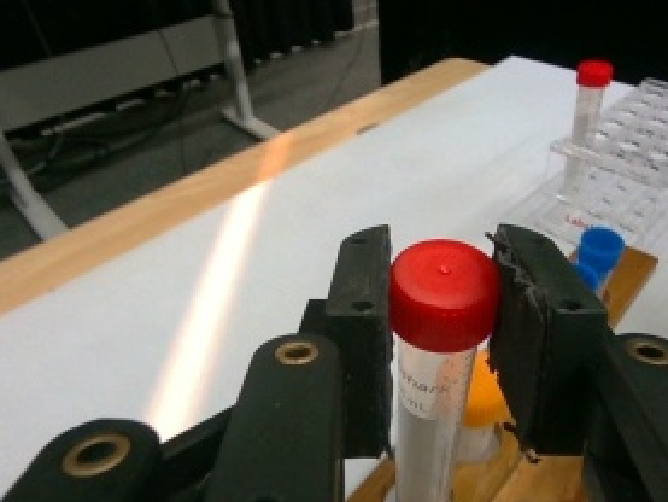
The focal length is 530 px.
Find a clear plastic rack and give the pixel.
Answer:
(659, 146)

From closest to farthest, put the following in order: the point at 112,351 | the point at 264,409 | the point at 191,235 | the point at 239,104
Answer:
the point at 264,409, the point at 112,351, the point at 191,235, the point at 239,104

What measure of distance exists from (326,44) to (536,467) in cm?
268.3

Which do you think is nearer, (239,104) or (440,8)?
(440,8)

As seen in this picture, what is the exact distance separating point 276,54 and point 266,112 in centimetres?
56.3

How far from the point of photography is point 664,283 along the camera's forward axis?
0.34 metres

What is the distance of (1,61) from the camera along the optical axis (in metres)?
1.72

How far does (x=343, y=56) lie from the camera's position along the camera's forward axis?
98.73 inches

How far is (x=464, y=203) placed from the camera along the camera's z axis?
1.414 ft

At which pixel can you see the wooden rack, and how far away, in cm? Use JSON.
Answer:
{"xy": [625, 281], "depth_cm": 22.6}

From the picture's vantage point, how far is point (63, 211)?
5.450 ft

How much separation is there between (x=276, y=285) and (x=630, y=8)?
0.94 metres

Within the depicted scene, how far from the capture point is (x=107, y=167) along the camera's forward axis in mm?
1853

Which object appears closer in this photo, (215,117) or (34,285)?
(34,285)

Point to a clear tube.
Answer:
(428, 418)

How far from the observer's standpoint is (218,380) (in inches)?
12.50

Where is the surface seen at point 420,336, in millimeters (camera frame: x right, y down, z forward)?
(15, 15, 91)

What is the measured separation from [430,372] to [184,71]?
1.87 metres

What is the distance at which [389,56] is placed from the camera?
161.3 centimetres

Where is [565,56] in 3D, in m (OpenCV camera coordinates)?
(0.506, -0.425, 1.094)
